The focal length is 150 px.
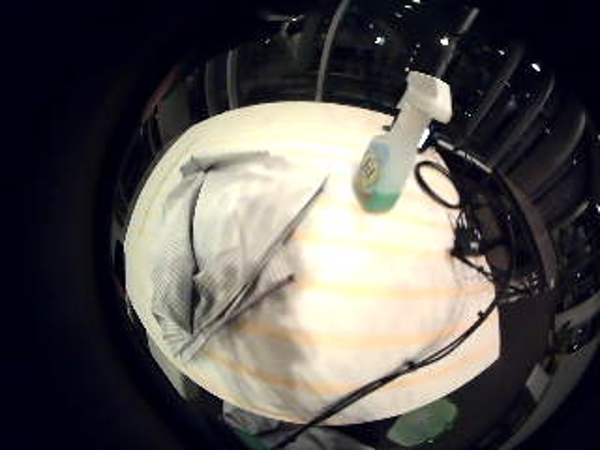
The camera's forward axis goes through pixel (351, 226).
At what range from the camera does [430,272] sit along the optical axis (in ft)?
0.713

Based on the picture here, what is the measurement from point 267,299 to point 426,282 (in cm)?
22.5

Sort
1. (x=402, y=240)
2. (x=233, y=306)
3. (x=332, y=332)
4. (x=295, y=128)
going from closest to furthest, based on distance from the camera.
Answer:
1. (x=233, y=306)
2. (x=332, y=332)
3. (x=402, y=240)
4. (x=295, y=128)

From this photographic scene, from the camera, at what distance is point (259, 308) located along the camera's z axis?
148 millimetres

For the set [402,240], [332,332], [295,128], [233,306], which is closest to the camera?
[233,306]

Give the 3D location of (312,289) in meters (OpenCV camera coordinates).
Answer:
(-0.049, 0.078, 0.176)

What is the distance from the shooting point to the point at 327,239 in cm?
21.2

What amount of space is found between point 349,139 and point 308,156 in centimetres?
12.7

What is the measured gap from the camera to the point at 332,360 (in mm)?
138

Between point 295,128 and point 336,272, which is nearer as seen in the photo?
point 336,272

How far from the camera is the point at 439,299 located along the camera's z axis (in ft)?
0.658

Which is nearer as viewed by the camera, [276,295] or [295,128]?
[276,295]

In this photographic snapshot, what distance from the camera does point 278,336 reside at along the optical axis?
13.8 cm

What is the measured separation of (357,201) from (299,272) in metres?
0.143

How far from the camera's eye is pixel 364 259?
0.209m

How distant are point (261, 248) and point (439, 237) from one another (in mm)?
286

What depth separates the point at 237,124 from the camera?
31.6 centimetres

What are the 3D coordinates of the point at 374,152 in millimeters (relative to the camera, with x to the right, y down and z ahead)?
(30, -100, 191)

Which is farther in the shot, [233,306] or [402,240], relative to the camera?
[402,240]

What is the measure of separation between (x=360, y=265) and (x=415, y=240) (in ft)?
0.340

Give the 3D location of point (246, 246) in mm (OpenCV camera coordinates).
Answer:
(-128, 24, 159)

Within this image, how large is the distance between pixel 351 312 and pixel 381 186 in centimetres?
16.7

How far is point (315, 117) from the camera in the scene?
389 mm
